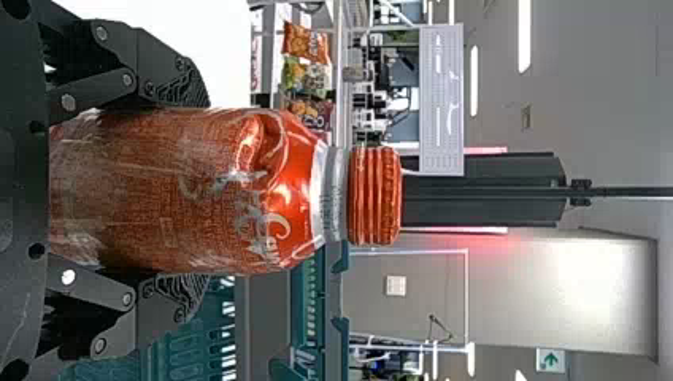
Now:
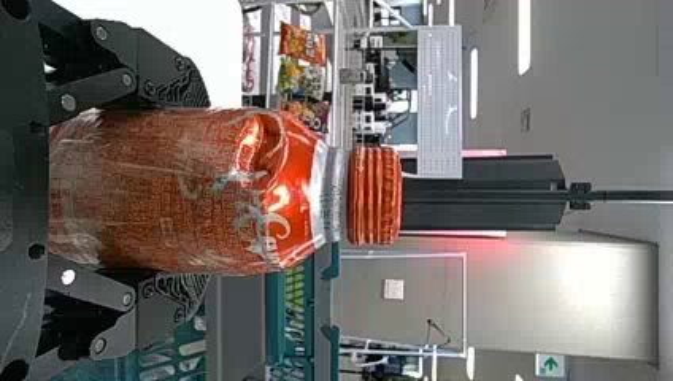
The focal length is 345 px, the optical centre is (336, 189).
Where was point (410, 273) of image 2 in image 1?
[412, 270]
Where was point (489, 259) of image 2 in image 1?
[490, 255]
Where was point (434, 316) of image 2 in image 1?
[435, 312]
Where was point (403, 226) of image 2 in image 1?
[405, 223]
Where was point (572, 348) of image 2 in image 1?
[572, 343]
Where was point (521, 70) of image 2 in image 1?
[521, 69]
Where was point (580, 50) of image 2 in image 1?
[580, 47]
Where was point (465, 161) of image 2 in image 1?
[467, 158]
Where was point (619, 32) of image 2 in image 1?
[619, 30]
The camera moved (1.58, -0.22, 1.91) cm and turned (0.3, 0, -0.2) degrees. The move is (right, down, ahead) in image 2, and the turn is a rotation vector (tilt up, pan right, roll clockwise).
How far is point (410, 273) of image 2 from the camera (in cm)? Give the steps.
In image 1: (412, 270)
Lens distortion: small
With the camera's turn undone = (412, 270) rotated by (-0.3, 0, 0.2) degrees = (412, 272)
Shift in x = 412 − 410 = 2 px, too small to triangulate
Depth by eye ≈ 223.6 cm
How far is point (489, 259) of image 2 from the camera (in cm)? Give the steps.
In image 1: (490, 255)
Lens distortion: small
With the camera's turn undone = (490, 255) rotated by (-0.3, 0, 0.2) degrees = (490, 257)
Shift in y = 257 − 259 = -2 px, too small to triangulate
Depth by eye ≈ 215.8 cm
